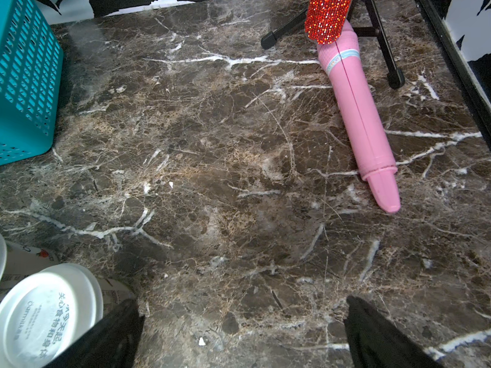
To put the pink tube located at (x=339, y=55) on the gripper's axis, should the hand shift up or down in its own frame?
up
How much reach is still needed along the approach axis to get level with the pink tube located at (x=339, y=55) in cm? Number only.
22.3
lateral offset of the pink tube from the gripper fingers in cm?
right 11.4
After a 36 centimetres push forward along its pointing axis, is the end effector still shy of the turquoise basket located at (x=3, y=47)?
no
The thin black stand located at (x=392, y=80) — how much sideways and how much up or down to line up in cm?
right 18.8 and up 8.4
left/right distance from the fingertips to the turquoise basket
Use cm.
left 25.8
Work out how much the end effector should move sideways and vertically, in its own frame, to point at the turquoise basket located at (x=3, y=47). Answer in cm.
left 25.8 and up 11.5
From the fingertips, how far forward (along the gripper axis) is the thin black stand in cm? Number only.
22.7
